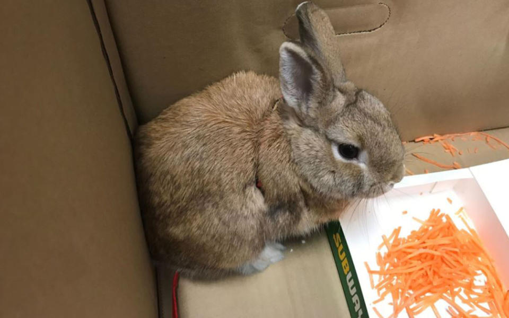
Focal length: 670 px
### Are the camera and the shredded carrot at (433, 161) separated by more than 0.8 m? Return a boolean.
false

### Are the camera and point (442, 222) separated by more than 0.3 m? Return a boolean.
true

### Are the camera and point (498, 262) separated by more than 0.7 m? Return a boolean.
false

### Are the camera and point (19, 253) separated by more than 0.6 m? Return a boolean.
false

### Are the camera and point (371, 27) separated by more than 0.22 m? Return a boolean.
true

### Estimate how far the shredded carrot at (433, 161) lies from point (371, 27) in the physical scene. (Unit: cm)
15 cm

